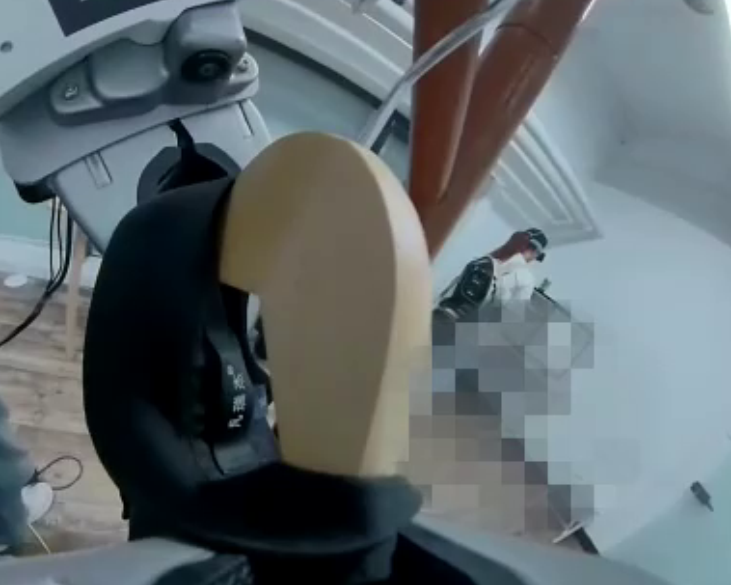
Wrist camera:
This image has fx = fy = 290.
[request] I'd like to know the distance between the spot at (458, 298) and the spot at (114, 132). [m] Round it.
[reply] Straight line: 2.1 m.
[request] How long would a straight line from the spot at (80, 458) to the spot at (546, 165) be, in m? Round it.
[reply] ~3.2 m
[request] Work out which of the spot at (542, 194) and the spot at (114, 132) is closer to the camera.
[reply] The spot at (114, 132), by the look of it.
